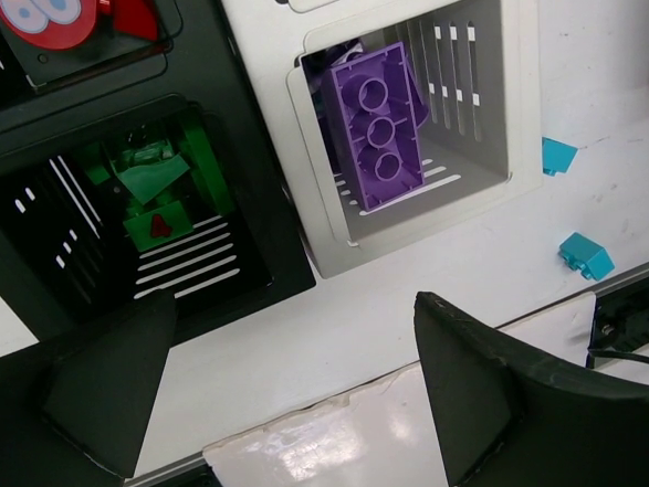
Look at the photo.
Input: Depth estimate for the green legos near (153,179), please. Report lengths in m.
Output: Around 0.218 m.
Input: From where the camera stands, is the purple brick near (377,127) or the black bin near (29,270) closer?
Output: The black bin.
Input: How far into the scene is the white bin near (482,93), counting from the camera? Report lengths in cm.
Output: Around 18.0 cm.
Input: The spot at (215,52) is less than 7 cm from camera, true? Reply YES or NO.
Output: NO.
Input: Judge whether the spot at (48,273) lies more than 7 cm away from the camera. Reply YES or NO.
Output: YES.
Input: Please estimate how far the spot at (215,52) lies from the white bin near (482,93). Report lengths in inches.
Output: Around 4.3 in.
